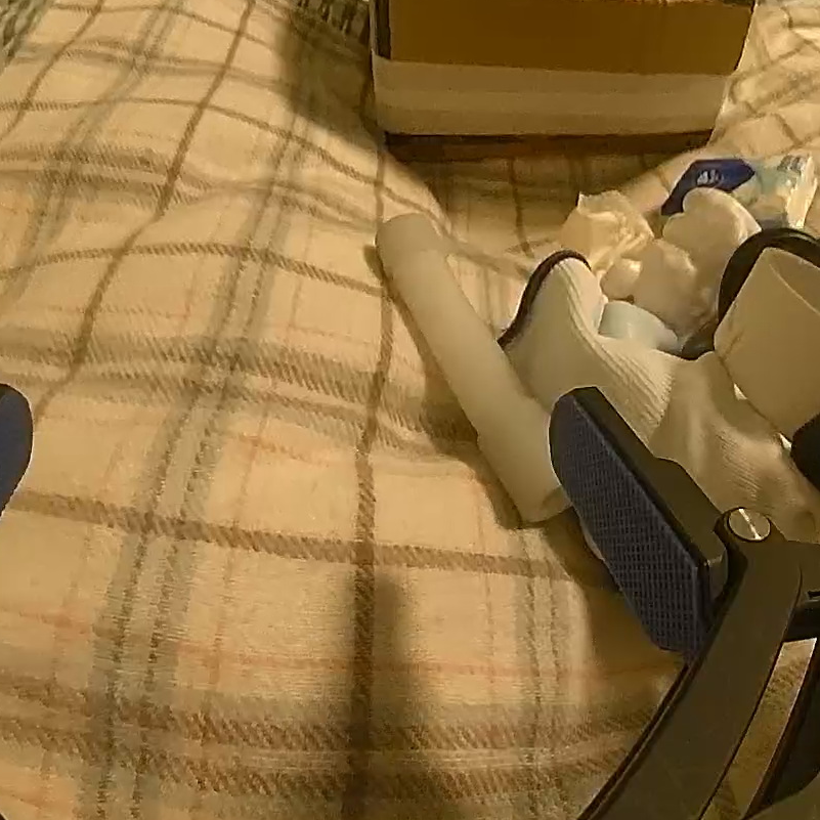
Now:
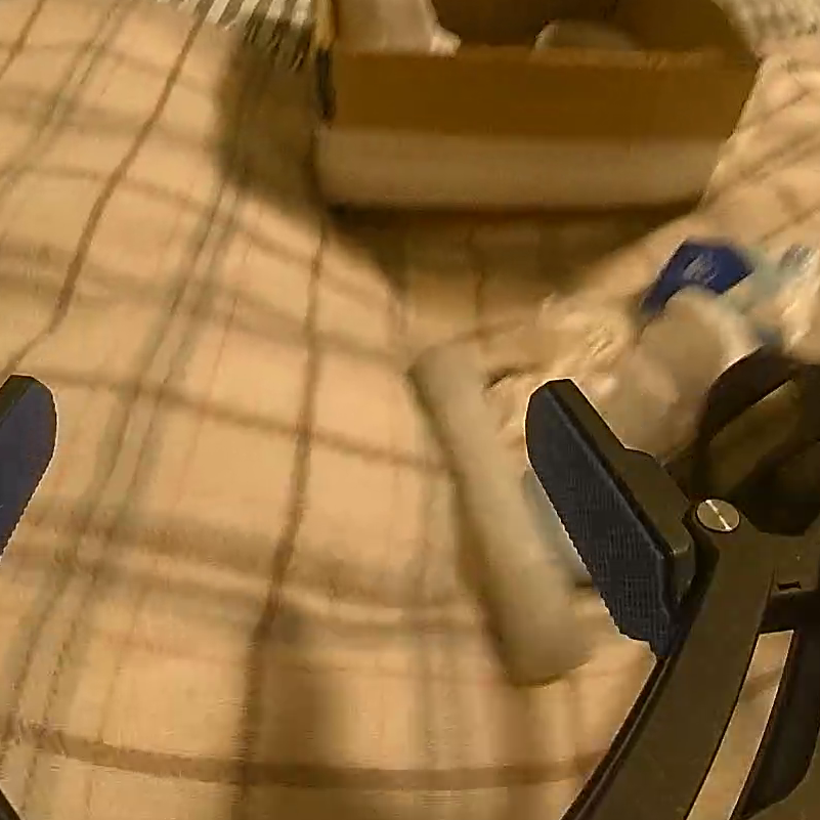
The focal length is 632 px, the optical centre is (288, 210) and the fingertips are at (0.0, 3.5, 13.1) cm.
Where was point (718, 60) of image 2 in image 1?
out of view
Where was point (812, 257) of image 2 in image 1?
[808, 161]
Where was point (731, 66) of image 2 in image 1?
[729, 1]
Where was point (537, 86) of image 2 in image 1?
[561, 19]
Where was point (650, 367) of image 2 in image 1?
[671, 249]
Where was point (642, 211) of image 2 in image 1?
[658, 142]
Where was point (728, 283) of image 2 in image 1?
[735, 184]
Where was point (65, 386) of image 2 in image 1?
[178, 253]
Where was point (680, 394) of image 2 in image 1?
[699, 271]
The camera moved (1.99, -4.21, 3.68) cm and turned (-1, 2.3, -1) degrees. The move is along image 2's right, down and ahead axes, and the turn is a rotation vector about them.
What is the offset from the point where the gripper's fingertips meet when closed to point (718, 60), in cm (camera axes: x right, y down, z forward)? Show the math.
Same point in image 1: out of view, so can't triangulate
Depth: about 22.6 cm
Right of the camera: about 19.0 cm
Down from the camera: about -6.6 cm
From the fingertips = (right, down, depth) - fingertips = (19.0, -6.6, 22.6) - (0.0, 3.5, 13.1) = (19.0, -10.1, 9.5) cm
Between the fingers? no
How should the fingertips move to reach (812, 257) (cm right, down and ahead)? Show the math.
Same point in image 1: (808, 161)
Lens distortion: too large to triangulate
Depth: about 19.1 cm
Right of the camera: about 21.4 cm
Down from the camera: about 1.9 cm
From the fingertips = (right, down, depth) - fingertips = (21.4, 1.9, 19.1) - (0.0, 3.5, 13.1) = (21.4, -1.6, 6.0) cm
Between the fingers? no
